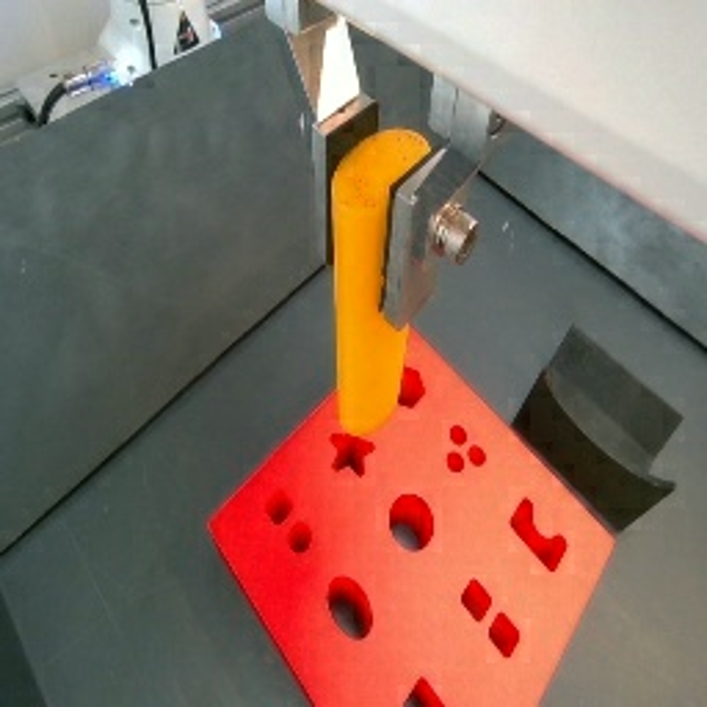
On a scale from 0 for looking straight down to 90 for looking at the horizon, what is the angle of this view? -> 36°
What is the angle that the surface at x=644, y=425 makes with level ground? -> 47°
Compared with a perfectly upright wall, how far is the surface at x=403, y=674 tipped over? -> 89°
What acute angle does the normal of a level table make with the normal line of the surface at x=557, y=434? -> 88°
